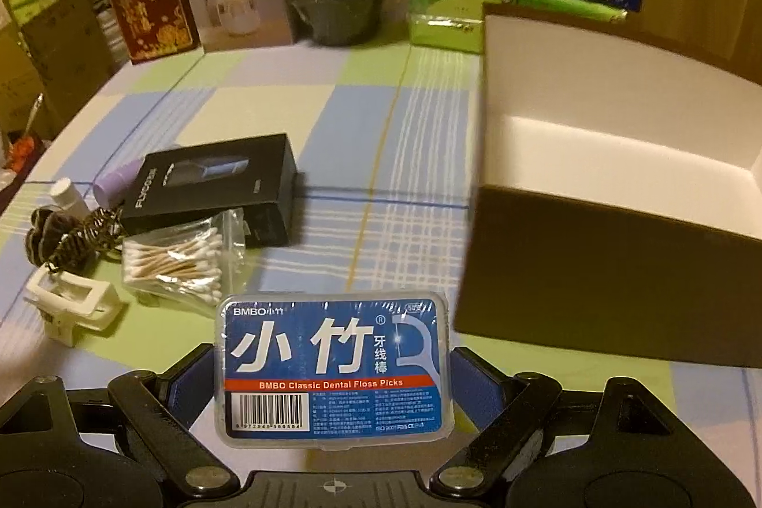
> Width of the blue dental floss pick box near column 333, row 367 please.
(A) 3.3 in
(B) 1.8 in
(B) 1.8 in
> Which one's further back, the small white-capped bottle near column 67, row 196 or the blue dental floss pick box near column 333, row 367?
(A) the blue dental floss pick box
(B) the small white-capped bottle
(B) the small white-capped bottle
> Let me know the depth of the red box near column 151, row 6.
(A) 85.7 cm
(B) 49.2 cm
(B) 49.2 cm
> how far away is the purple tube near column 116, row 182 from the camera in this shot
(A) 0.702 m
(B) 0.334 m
(B) 0.334 m
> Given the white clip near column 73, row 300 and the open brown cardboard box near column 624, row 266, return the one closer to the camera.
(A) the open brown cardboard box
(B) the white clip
(A) the open brown cardboard box
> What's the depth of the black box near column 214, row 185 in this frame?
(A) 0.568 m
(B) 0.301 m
(B) 0.301 m
